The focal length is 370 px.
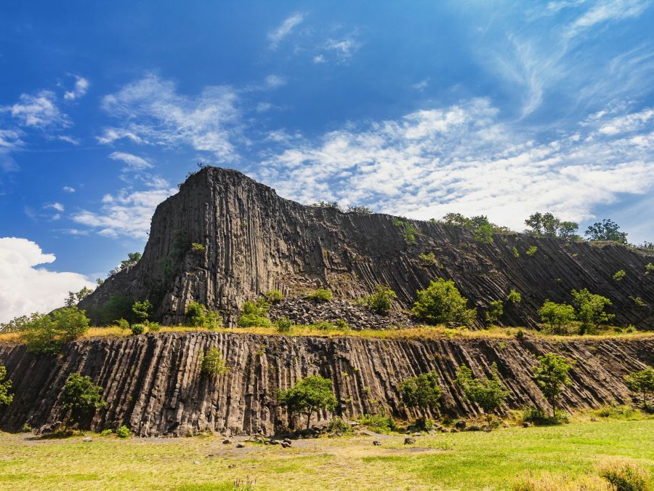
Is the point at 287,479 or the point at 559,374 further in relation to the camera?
the point at 559,374

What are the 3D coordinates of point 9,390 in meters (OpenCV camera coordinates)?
(-31.56, 14.39, 33.63)

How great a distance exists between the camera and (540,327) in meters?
68.5

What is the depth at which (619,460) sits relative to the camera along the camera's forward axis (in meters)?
14.5

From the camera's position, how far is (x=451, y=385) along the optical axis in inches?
1566

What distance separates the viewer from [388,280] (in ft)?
247

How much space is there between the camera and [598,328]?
222ft

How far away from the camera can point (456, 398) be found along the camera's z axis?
126 ft

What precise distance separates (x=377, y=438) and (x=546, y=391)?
19.1m

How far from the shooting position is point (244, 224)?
65.7 meters

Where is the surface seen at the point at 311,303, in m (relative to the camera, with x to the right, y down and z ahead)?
(-2.98, 9.84, 63.19)

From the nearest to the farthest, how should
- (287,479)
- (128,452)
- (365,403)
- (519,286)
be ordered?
(287,479) < (128,452) < (365,403) < (519,286)

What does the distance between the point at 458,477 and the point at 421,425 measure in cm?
2084

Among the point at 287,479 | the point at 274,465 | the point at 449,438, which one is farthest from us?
the point at 449,438

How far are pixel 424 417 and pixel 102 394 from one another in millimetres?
29687

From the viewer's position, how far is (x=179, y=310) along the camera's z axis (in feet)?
164

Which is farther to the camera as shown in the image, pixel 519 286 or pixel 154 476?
pixel 519 286

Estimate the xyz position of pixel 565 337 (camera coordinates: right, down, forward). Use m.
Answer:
(30.80, 12.05, 53.28)

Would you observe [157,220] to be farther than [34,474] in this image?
Yes

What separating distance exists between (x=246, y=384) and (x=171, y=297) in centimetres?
2234

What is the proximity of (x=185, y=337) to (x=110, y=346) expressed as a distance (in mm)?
7654

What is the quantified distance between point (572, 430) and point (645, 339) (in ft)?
101

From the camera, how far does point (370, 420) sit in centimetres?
3413
